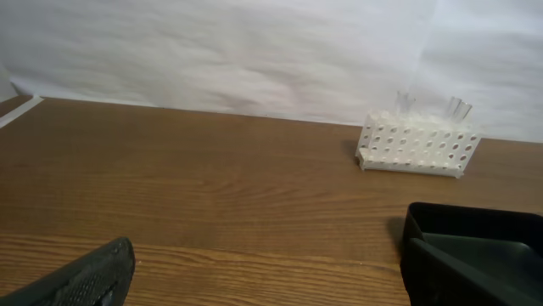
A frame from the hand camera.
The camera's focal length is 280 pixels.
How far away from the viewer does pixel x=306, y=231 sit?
Roughly 341 millimeters.

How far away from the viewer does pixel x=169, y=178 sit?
Roughly 411 millimeters.

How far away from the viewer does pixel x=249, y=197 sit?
Roughly 389 millimeters.

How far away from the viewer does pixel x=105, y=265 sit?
Roughly 84 millimeters.

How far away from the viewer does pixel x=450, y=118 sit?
Roughly 461 millimeters.

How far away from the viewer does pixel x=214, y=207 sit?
Roughly 363 millimeters.

